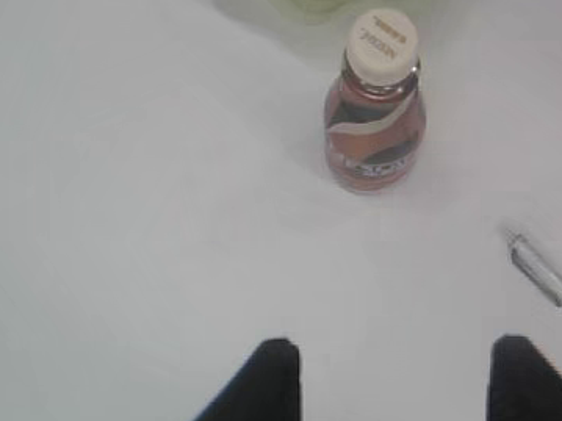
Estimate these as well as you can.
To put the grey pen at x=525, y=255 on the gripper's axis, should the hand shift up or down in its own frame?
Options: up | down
down

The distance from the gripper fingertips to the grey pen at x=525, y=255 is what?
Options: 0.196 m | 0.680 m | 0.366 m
0.366 m

